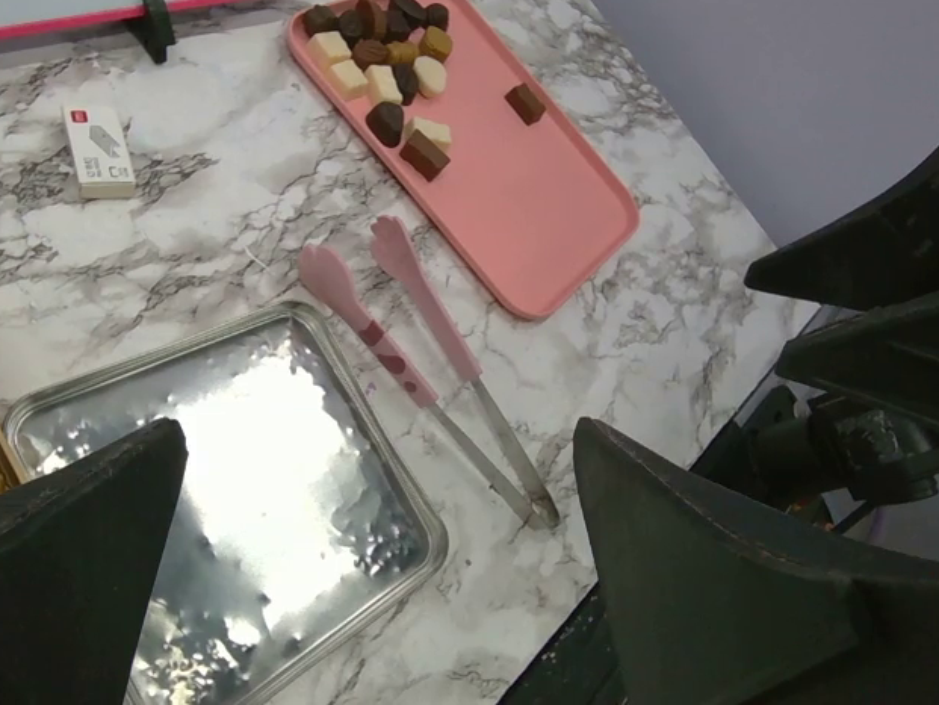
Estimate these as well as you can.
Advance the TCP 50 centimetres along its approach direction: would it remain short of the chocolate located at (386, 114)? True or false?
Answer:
False.
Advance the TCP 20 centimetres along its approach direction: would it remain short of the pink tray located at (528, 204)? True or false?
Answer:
True.
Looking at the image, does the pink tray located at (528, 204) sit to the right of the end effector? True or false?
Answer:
True.
